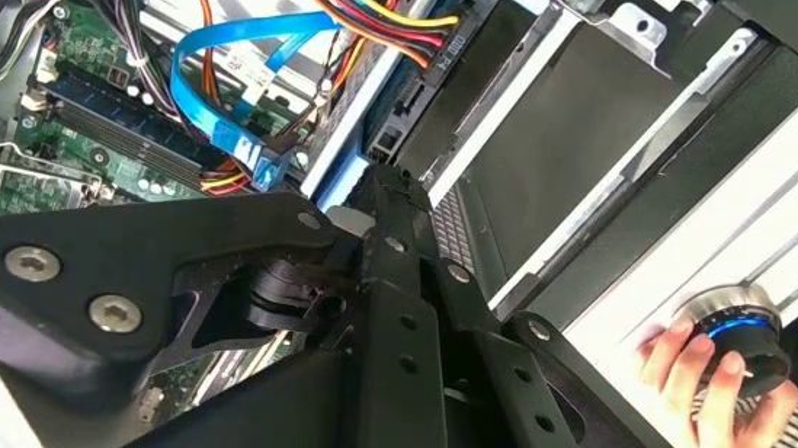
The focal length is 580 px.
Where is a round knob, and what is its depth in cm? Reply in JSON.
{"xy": [740, 325], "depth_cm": 39.5}
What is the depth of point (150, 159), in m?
0.341
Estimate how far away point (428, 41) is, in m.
0.171
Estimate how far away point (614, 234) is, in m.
0.186
